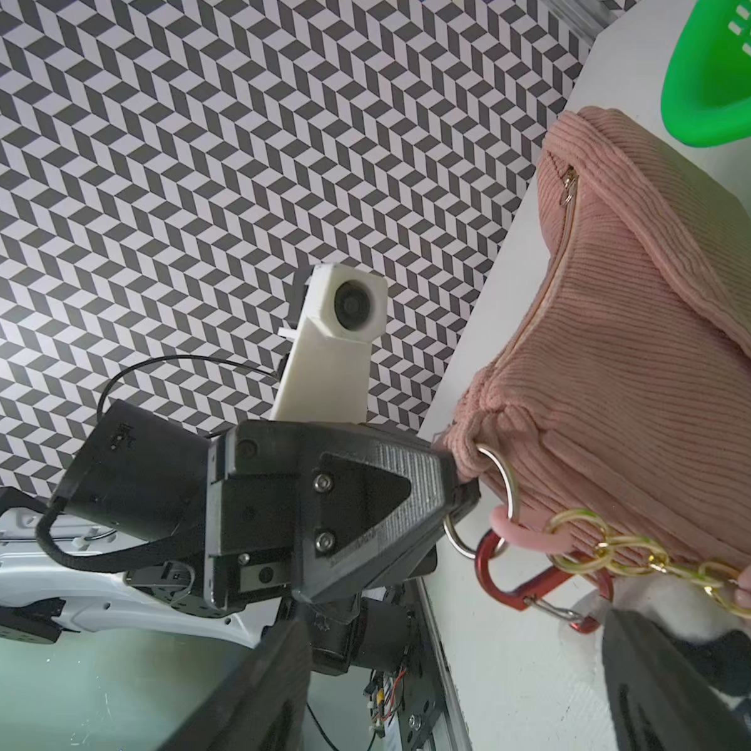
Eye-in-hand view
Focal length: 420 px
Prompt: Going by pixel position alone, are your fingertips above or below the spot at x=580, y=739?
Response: The fingertips appear above the spot at x=580, y=739 in the picture.

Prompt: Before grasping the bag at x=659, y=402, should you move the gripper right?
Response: yes

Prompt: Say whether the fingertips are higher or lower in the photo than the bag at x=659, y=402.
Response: In the photo, the fingertips appear lower than the bag at x=659, y=402.

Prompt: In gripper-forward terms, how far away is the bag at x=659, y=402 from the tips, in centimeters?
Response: Around 7.4cm forward.

